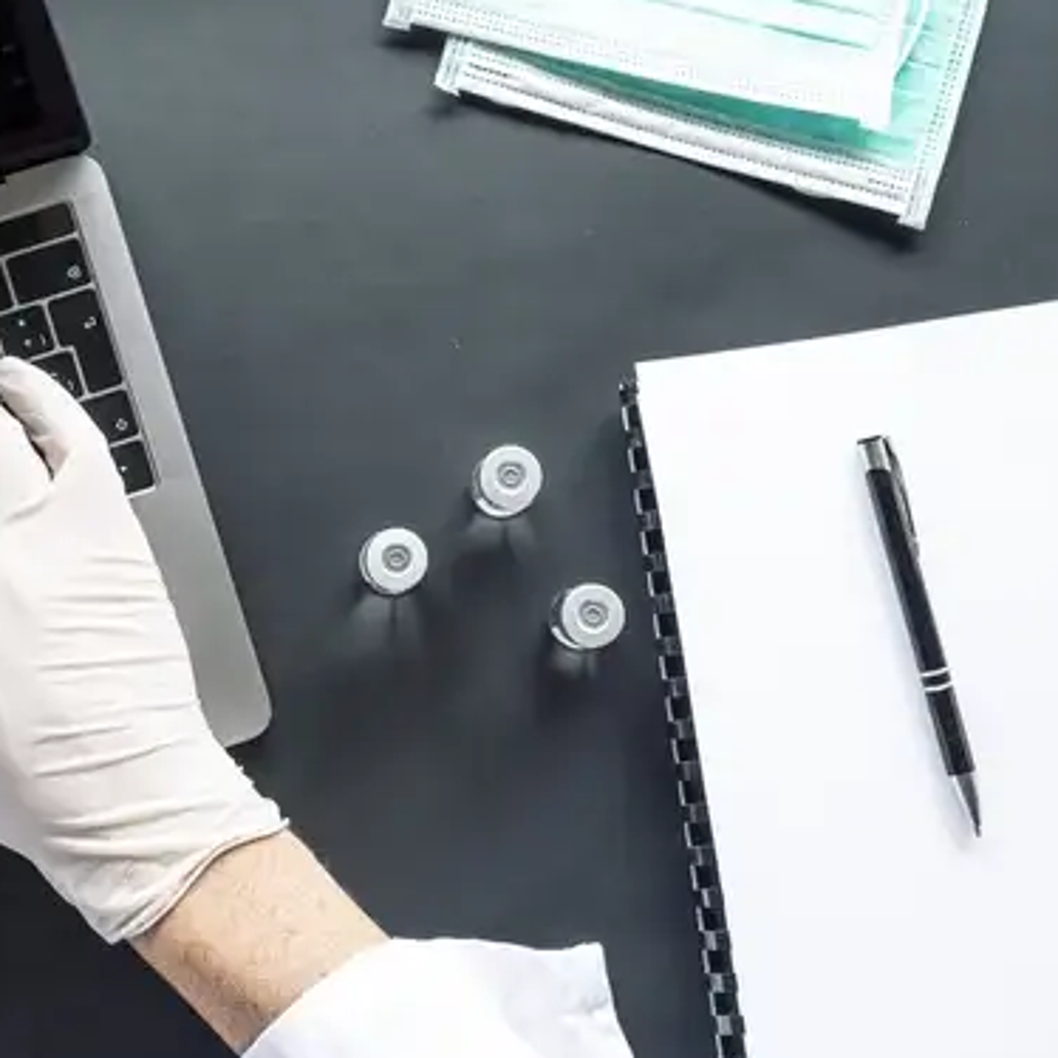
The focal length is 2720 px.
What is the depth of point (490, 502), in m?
0.97
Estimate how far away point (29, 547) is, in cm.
92.6
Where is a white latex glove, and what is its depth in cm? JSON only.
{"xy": [21, 640], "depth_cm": 92.7}
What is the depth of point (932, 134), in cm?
98.8
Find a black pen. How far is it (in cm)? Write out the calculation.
Location: (920, 618)
Edge pixels: (872, 437), (977, 833)
Size in the image = sqrt((977 - 872)**2 + (833 - 437)**2) = 410 px
True size ~ 14.3 cm
Depth = focal length * true size / size in the image = 2720 * 14.3 / 410 = 94.9 cm
